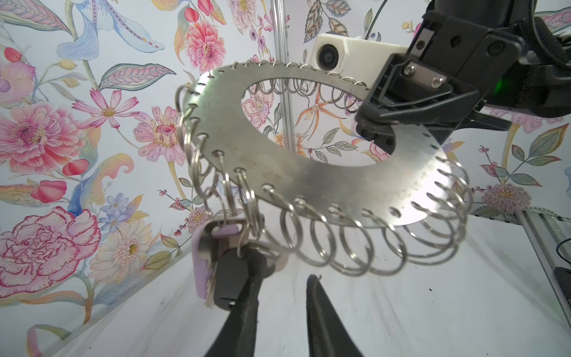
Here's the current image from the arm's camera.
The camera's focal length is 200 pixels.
1. From the camera, how far is the spot at <348, 320>? In cm, please.
35.3
2. If you measured from the camera, how much farther would the spot at <310, 106> be than the spot at <325, 51>? In cm, please.
61.7
3. I'd like the distance from the camera to the spot at <365, 180>. In cm, please.
8.3
4. Taking 27 centimeters as the threshold, is the spot at <386, 82> beyond it from the camera?
no
